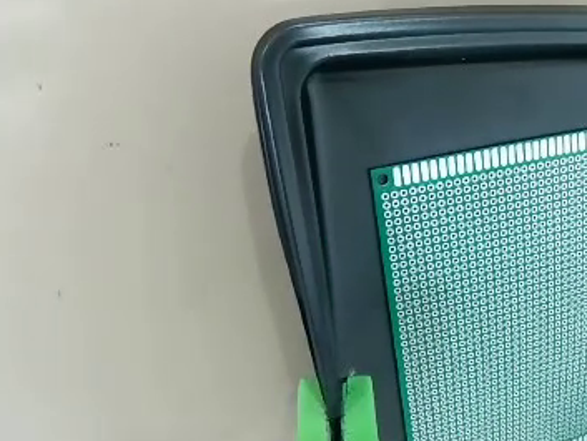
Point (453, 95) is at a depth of 5.5in.
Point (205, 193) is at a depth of 5.8in.
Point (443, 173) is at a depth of 5.7in.
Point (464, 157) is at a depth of 5.7in.
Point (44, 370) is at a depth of 6.2in.
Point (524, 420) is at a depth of 6.8in.
